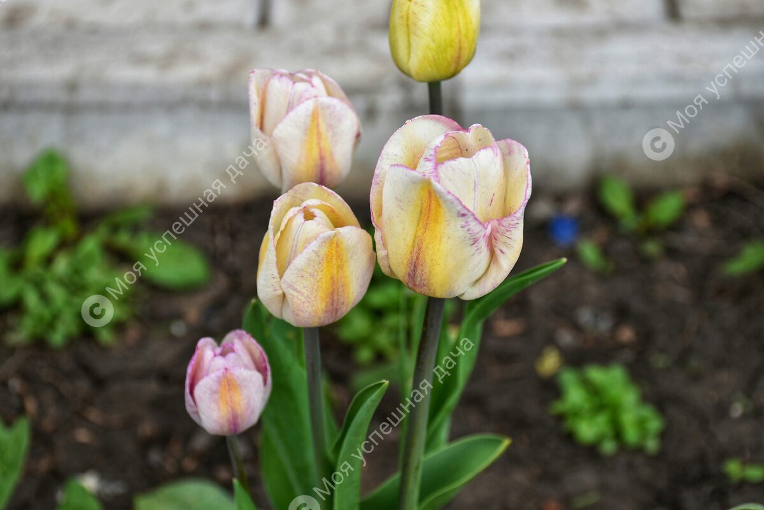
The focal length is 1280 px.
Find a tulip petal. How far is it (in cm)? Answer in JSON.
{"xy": [507, 224], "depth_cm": 42.0}
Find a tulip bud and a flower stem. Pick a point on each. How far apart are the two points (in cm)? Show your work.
Tulip bud: at (448, 207), depth ≈ 40.8 cm
Flower stem: at (316, 399), depth ≈ 51.8 cm
Difference in the image plane ≈ 8.7 cm
Depth difference = 51.8 - 40.8 = 11.0 cm
Distance = √(difference in the image plane² + depth difference²) = √(8.7² + 11.0²) = 14.0 cm
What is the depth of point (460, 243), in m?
0.419
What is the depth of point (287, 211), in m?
0.451
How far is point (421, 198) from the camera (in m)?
0.411
